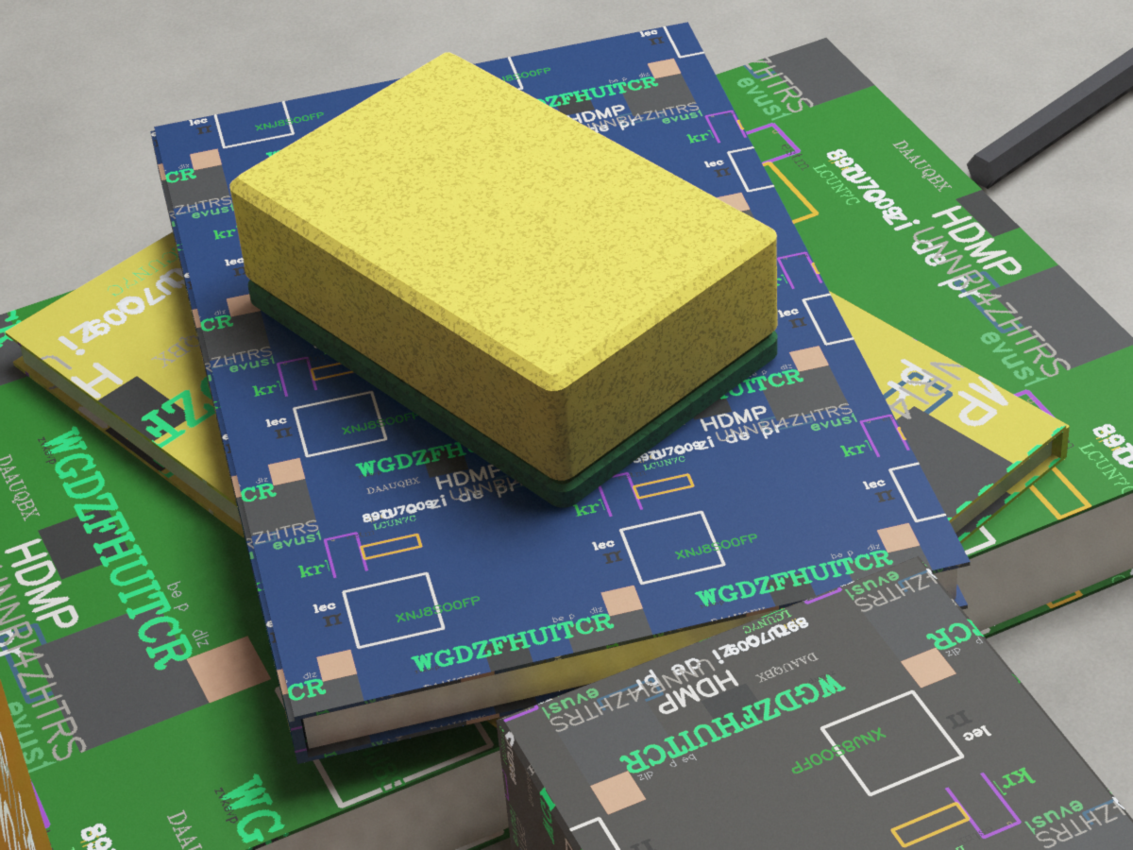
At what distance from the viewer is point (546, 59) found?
599 mm

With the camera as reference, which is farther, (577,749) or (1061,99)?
(1061,99)

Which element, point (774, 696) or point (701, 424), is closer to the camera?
point (774, 696)

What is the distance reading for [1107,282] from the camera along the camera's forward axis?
23.73 inches

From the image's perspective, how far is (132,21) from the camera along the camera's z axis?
706mm

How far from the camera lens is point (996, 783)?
0.374 meters

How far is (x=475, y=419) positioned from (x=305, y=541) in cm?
3.9

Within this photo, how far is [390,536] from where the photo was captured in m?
0.489

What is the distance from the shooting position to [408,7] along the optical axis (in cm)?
70.3

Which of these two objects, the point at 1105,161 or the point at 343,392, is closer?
the point at 343,392

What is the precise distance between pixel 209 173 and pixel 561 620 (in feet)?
0.513

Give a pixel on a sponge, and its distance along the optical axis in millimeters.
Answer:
(509, 274), 493 millimeters

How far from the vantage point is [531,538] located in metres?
0.487

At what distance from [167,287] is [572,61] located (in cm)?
10.5

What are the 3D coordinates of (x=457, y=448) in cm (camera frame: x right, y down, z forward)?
(-2.1, 0.4, 50.6)

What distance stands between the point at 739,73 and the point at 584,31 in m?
0.074

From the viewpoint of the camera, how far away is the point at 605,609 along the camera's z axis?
472 mm

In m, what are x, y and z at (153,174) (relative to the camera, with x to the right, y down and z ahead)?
(-0.101, -0.062, 0.655)
